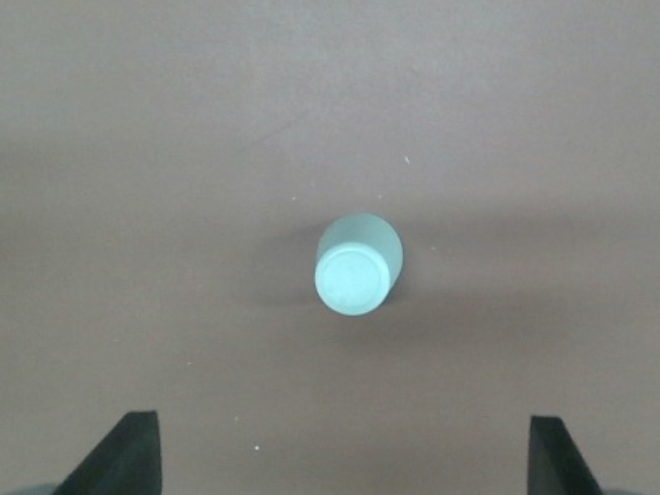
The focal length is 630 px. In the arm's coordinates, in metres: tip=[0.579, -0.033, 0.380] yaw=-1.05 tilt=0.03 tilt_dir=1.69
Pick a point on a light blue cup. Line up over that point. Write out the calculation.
Light blue cup: pixel (361, 248)
Where the gripper would land: (388, 229)
Error right in the picture ≈ -0.018 m
Error up in the picture ≈ -0.005 m
Picture right, in the arm's axes = (cos(yaw), sin(yaw)) = (cos(-1.05), sin(-1.05)) = (0.498, -0.867)
Picture up, in the arm's axes = (-sin(yaw), cos(yaw)) = (0.867, 0.498)
Move = error right × picture right + error up × picture up = -0.018 × (0.498, -0.867) + (-0.005) × (0.867, 0.498) = (-0.013, 0.013) m
Goal = tip + move = (0.579, -0.033) + (-0.013, 0.013) = (0.566, -0.020) m
Distance to move = √((-0.013)² + 0.013²) = 0.018 m
Lined up to begin with (within 0.02 m)? 0.018 < 0.02, so yes
